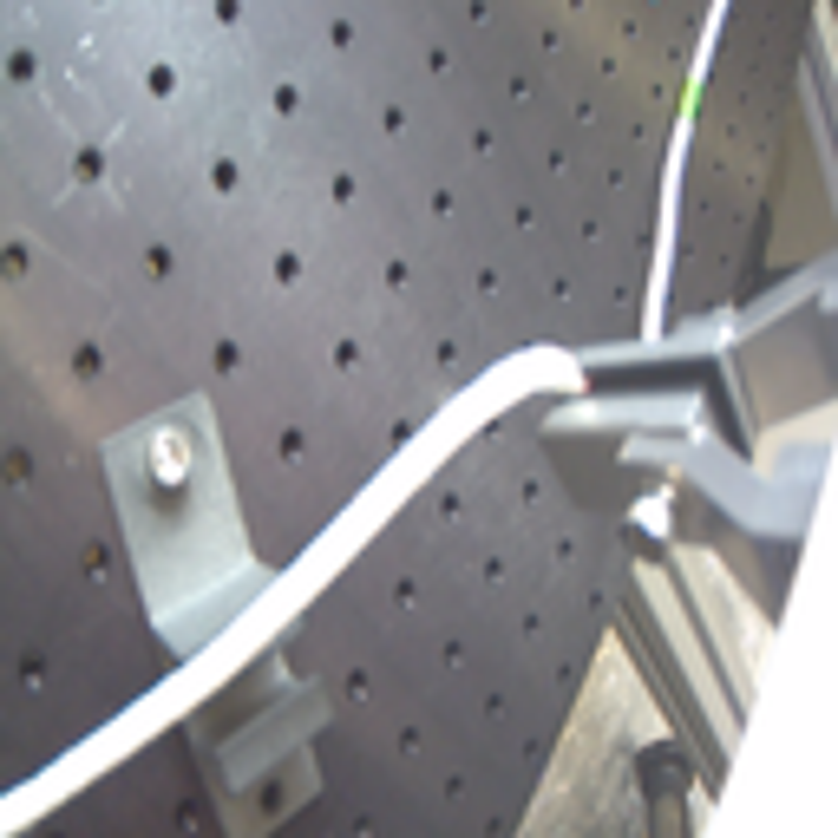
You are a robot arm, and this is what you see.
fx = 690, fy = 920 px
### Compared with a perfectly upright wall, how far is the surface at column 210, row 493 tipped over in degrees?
about 90 deg

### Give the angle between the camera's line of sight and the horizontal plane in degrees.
about 53 deg

